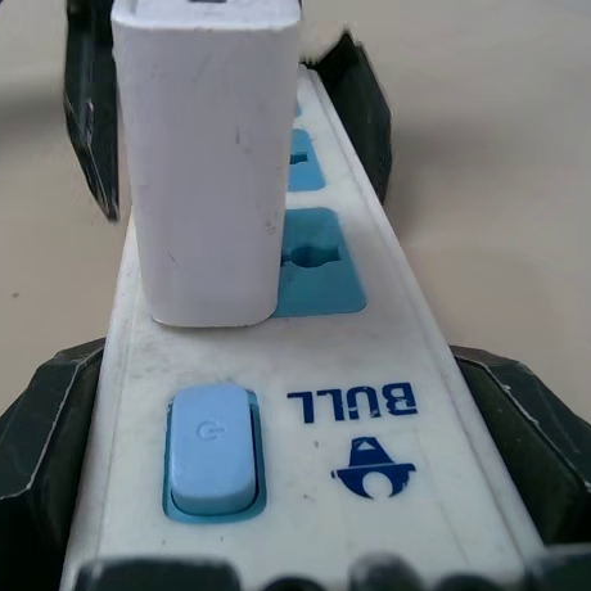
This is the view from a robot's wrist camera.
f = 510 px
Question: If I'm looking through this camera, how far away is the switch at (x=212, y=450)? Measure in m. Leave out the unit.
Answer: 0.067

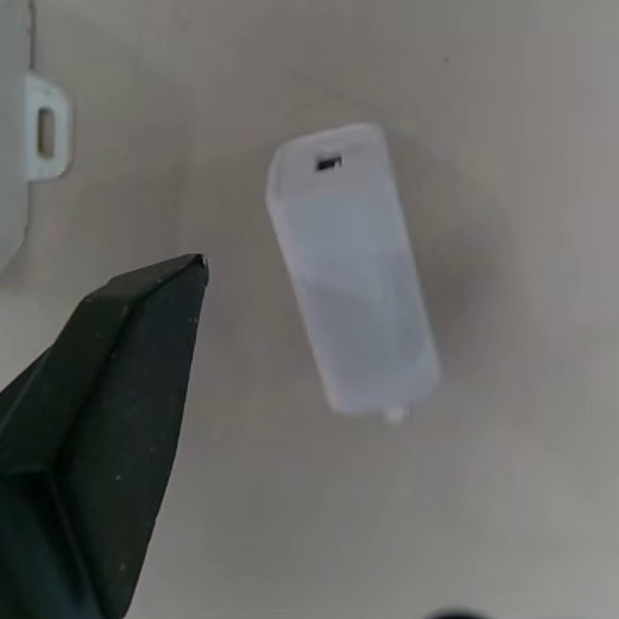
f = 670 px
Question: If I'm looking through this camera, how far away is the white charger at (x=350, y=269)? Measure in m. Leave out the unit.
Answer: 0.117

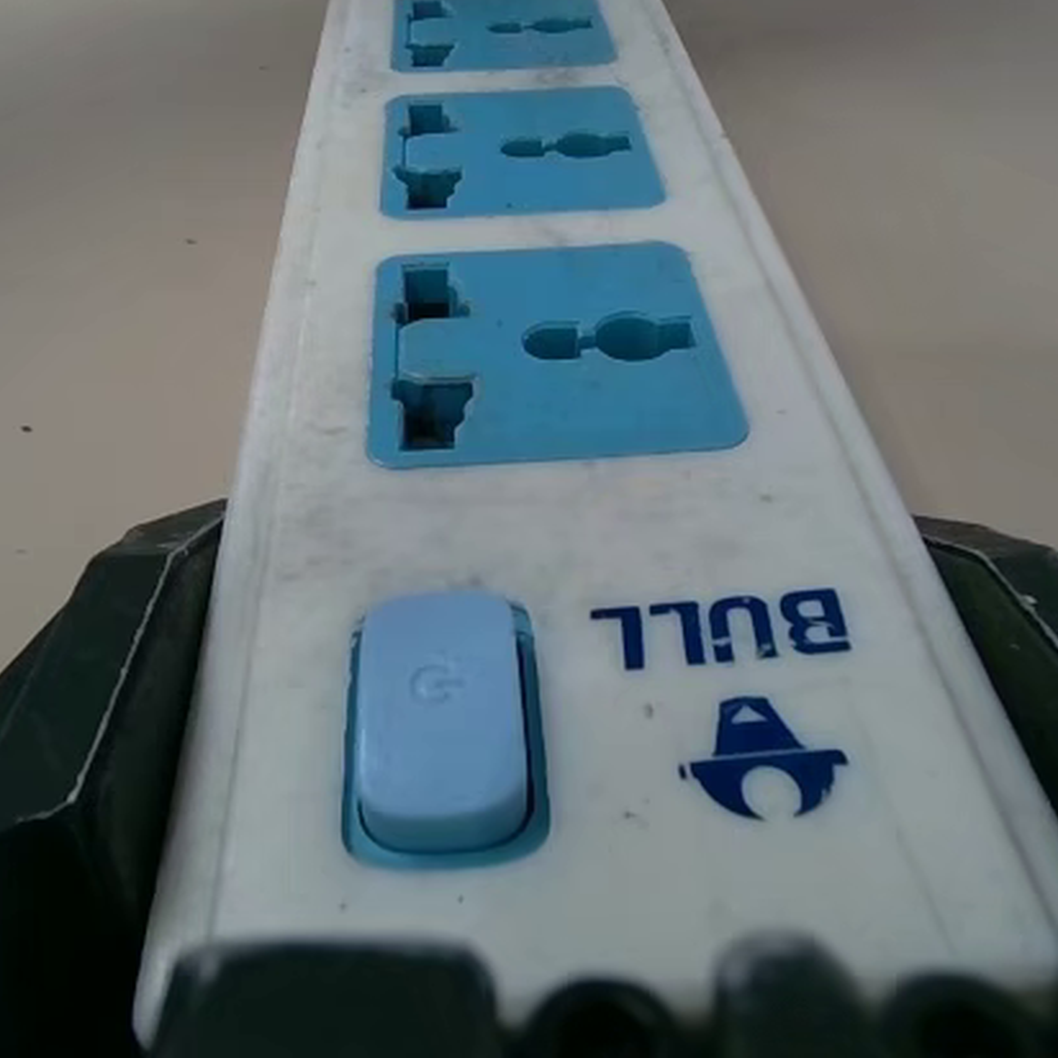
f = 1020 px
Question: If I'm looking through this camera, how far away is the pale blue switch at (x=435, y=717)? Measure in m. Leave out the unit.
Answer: 0.064

